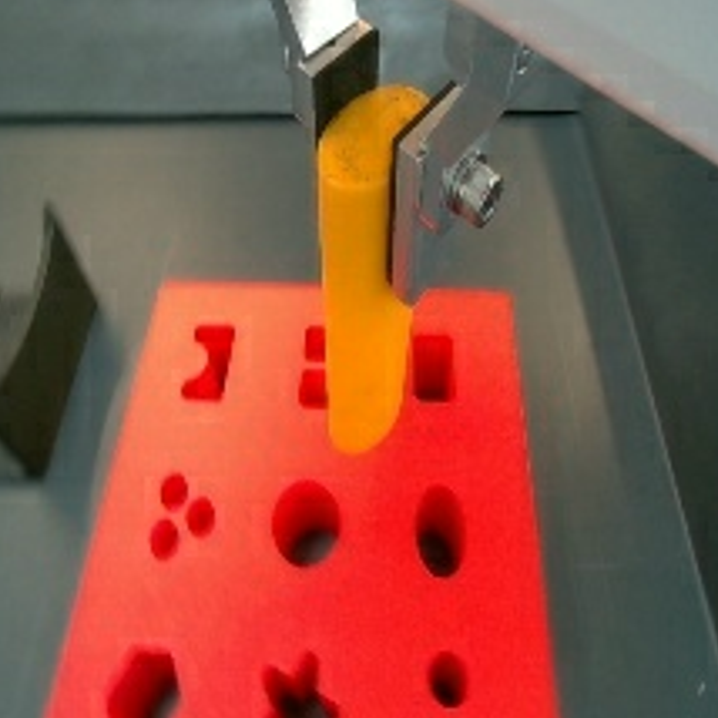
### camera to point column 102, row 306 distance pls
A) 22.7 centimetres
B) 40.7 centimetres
B)

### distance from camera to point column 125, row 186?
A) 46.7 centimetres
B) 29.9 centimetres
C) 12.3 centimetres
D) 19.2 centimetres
A)

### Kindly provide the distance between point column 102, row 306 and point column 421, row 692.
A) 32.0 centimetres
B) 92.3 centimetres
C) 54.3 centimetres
A)

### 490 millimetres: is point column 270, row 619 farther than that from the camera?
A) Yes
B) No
B)

